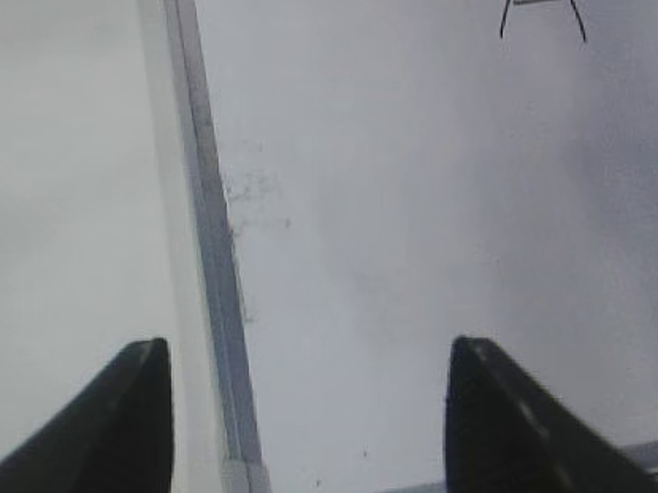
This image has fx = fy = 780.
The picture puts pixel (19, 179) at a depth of 40.6 centimetres.
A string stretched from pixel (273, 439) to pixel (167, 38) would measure 22.9 centimetres.
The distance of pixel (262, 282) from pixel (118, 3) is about 18.6 centimetres.
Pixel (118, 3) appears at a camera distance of 44.2 centimetres.
